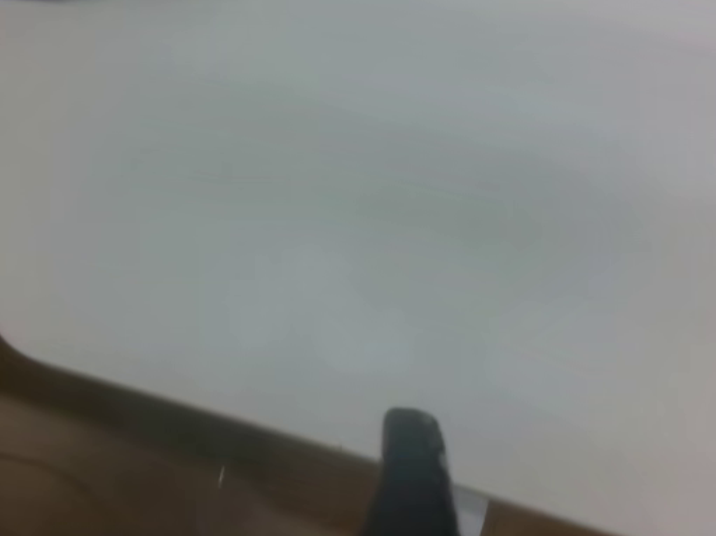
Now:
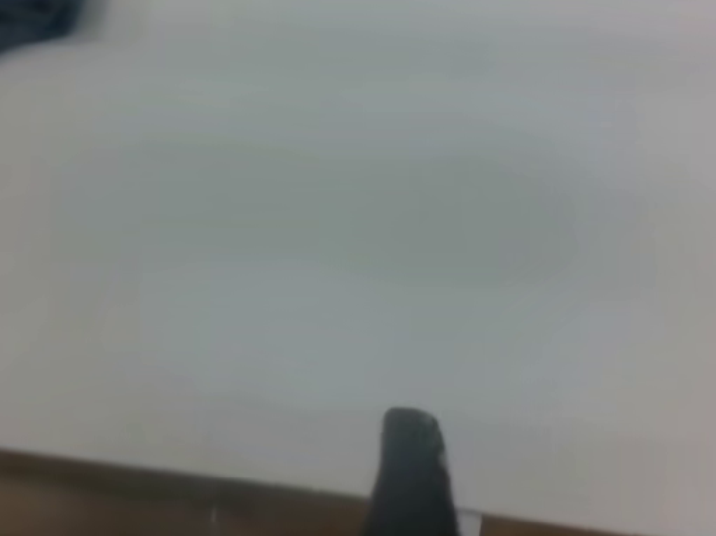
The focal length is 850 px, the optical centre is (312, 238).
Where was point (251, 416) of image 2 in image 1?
[290, 372]
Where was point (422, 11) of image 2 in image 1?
[516, 5]
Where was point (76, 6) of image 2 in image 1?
out of view
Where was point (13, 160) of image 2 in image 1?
[97, 92]
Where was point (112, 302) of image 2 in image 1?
[172, 243]
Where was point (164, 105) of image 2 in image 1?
[249, 61]
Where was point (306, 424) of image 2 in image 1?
[341, 388]
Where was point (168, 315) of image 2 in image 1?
[224, 263]
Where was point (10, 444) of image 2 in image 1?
[57, 361]
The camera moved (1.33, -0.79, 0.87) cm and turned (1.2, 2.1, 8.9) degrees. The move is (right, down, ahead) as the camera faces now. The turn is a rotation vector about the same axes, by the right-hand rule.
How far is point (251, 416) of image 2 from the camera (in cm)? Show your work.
Same point in image 1: (290, 372)
Lens distortion: small
With the camera's turn undone = (290, 372) rotated by (-1.2, -2.1, -8.9) degrees = (281, 395)
Shift in x = 281 − 251 = 30 px
Pixels from centre = 281 − 312 = -31 px
Depth = (focal length × move right − pixels from centre × move ahead) / shift = (850 × 1.33 − (-31) × 0.87) / 30 = (1130.5 − (-26.97)) / 30 = 1157.47 / 30 = 38.6 cm
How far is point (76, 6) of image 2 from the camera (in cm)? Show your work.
Same point in image 1: out of view, so can't triangulate
Estimated depth ≈ 45.2 cm
